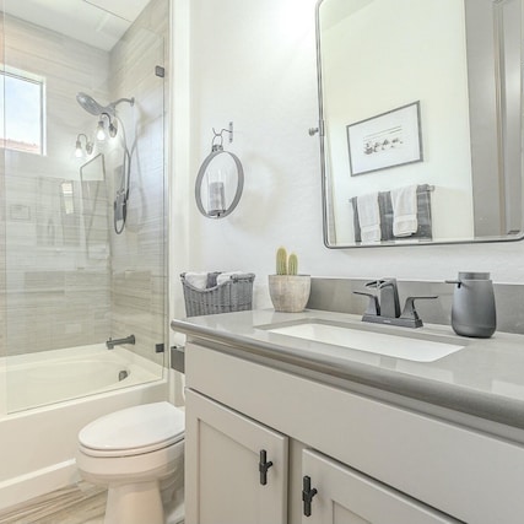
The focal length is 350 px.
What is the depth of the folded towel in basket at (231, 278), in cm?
151.7
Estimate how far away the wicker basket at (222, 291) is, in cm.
151.1
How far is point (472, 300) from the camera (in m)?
0.835
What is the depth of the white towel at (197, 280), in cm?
162.9
